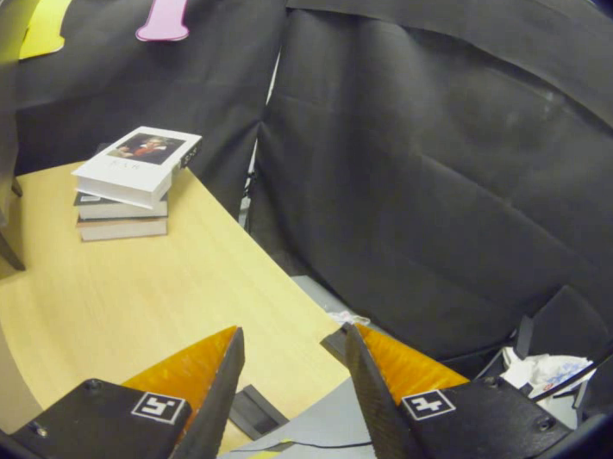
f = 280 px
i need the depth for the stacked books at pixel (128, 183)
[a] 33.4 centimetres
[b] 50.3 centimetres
a

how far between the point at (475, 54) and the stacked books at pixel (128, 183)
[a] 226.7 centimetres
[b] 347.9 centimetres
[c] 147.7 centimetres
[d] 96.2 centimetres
d

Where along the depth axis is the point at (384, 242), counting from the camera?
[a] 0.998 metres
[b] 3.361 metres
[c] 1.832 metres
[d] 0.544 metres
a

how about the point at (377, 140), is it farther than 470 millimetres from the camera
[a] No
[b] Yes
b

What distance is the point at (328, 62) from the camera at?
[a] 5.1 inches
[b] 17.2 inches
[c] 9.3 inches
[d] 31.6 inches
d

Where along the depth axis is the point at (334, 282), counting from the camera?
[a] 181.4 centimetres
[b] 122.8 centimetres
b

